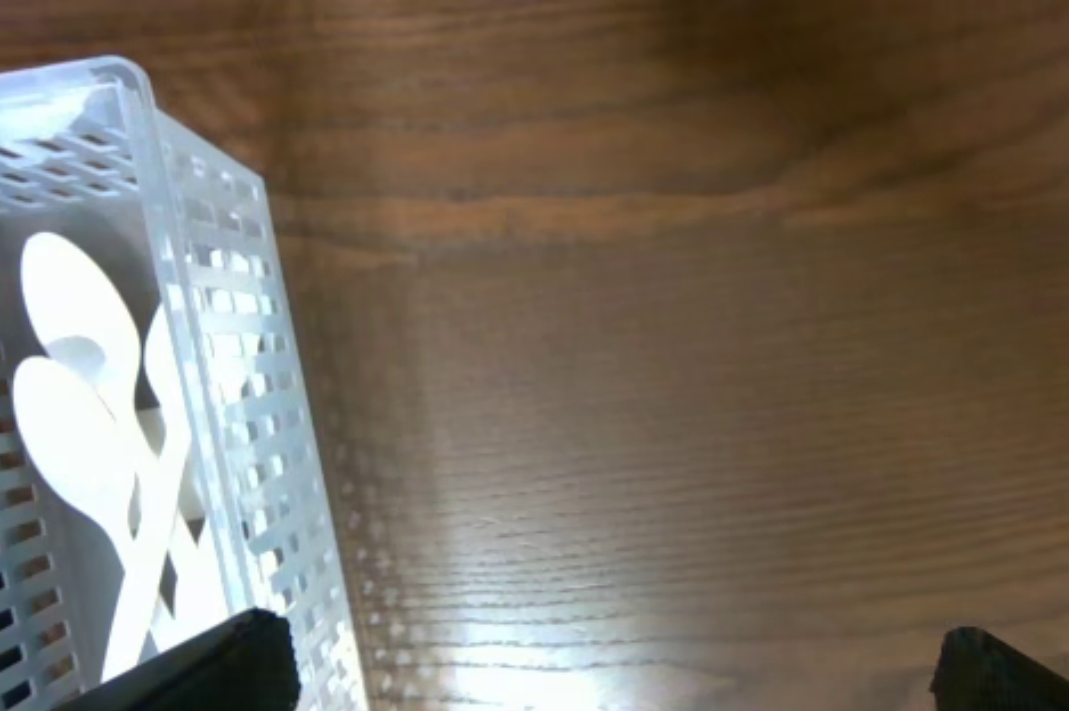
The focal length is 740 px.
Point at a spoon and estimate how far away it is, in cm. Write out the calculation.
Position in the image: (64, 425)
Edge pixels: (32, 359), (131, 557)
Span in the image = √((131 - 32)² + (557 - 359)²) = 221 px
True span ≈ 8.1 cm
Depth = focal length × true span / span in the image = 740 × 8.1 / 221 = 27.1 cm
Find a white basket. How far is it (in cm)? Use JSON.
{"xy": [39, 149], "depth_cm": 21.8}
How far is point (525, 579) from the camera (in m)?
0.293
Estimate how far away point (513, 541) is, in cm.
29.1
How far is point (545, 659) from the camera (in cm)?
29.7
